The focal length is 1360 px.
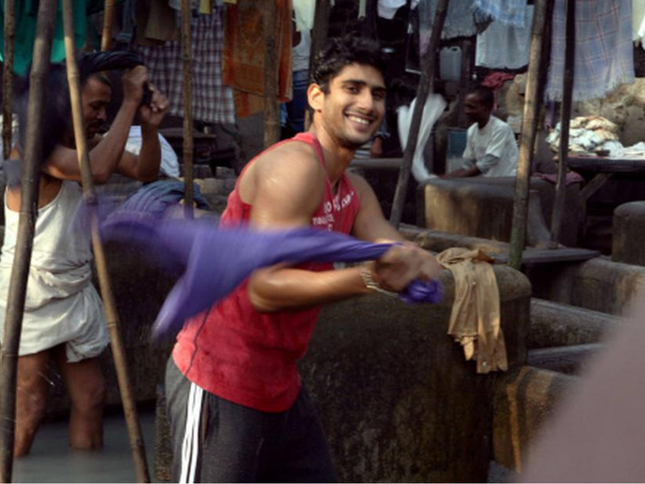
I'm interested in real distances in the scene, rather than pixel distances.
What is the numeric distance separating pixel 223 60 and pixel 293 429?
239 inches

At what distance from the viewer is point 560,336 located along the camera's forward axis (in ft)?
21.1

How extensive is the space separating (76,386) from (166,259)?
7.80 feet

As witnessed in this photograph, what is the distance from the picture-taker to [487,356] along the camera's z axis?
5.15 m

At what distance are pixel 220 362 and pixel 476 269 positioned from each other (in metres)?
1.93

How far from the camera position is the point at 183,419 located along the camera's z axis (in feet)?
11.4

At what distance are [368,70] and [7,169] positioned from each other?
233 cm

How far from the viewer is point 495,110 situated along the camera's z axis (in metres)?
18.4

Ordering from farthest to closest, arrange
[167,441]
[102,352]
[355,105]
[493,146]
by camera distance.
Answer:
[493,146], [102,352], [167,441], [355,105]

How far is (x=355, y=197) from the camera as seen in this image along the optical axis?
3.60 m

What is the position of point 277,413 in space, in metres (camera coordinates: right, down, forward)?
(-0.12, 0.44, 3.50)

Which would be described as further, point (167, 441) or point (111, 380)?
point (111, 380)

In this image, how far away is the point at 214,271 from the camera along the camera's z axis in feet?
9.81

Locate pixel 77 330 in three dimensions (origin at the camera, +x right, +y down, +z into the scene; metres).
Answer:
(-1.00, 0.36, 5.56)

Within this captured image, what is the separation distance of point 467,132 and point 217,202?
560 centimetres

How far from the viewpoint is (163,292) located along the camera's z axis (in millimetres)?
6639

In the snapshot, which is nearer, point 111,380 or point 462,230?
point 111,380

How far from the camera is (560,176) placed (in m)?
9.22

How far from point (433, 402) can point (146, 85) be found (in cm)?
160

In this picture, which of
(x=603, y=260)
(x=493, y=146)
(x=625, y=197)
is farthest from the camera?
(x=625, y=197)

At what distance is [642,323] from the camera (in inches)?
35.5

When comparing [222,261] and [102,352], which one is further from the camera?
[102,352]

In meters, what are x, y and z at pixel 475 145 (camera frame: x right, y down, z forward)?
(1.25, -0.79, 11.09)
